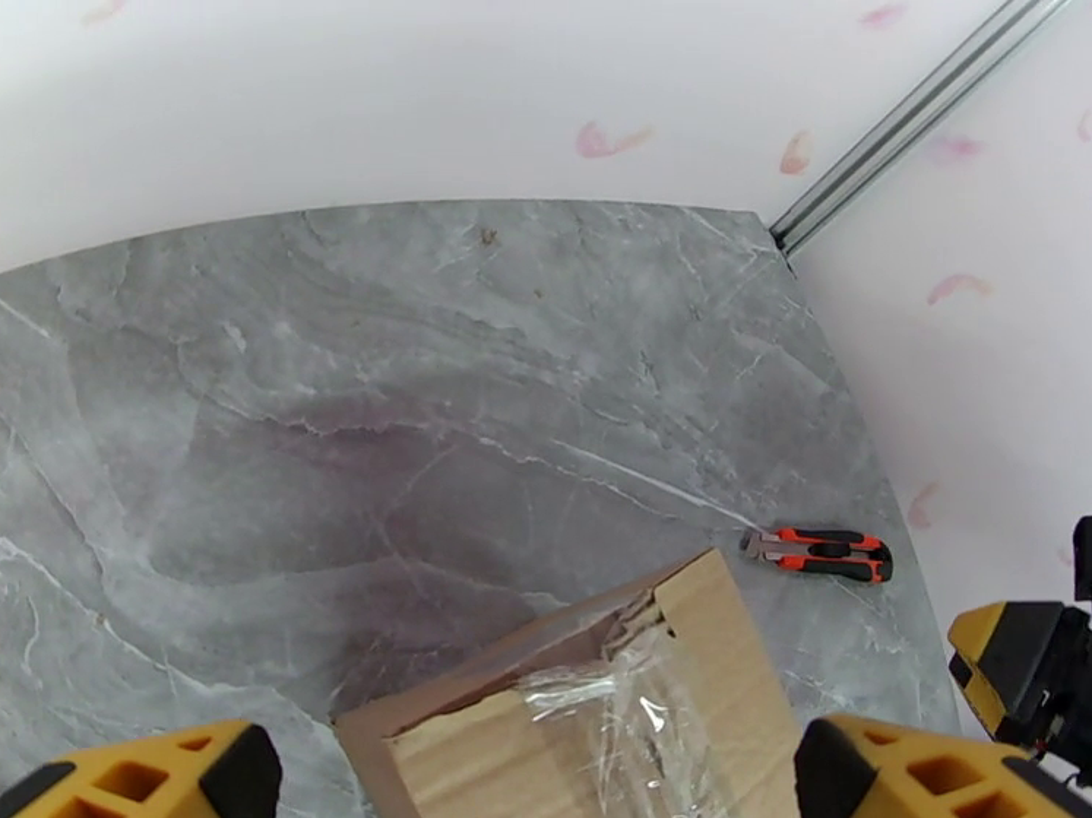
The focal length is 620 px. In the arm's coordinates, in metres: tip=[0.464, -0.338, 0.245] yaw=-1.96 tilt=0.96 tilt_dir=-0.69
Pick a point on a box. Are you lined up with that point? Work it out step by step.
Box: pixel (469, 785)
Spot straight below the gripper: (447, 741)
Offset right in the picture ≈ 0.007 m
Offset up in the picture ≈ -0.012 m
Picture right, in the arm's axes = (cos(yaw), sin(yaw)) = (cos(-1.96), sin(-1.96)) = (-0.379, -0.925)
Picture up, in the arm's axes = (-sin(yaw), cos(yaw)) = (0.925, -0.379)
Move = offset right × picture right + offset up × picture up = 0.007 × (-0.379, -0.925) + (-0.012) × (0.925, -0.379) = (-0.014, -0.002) m
Target = tip + move = (0.464, -0.338) + (-0.014, -0.002) = (0.450, -0.340) m
Length of the move = √((-0.014)² + (-0.002)²) = 0.014 m
Lined up (within 0.02 m)? 0.014 < 0.02, so yes
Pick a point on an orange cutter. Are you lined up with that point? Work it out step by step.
Orange cutter: pixel (842, 552)
Spot straight below the gripper: (447, 741)
Offset right in the picture ≈ 0.356 m
Offset up in the picture ≈ 0.122 m
Picture right, in the arm's axes = (cos(yaw), sin(yaw)) = (cos(-1.96), sin(-1.96)) = (-0.379, -0.925)
Picture up, in the arm's axes = (-sin(yaw), cos(yaw)) = (0.925, -0.379)
Move = offset right × picture right + offset up × picture up = 0.356 × (-0.379, -0.925) + 0.122 × (0.925, -0.379) = (-0.022, -0.376) m
Target = tip + move = (0.464, -0.338) + (-0.022, -0.376) = (0.442, -0.714) m
Length of the move = √((-0.022)² + (-0.376)²) = 0.377 m
Lined up (within 0.02 m)? 0.377 ≥ 0.02, so no
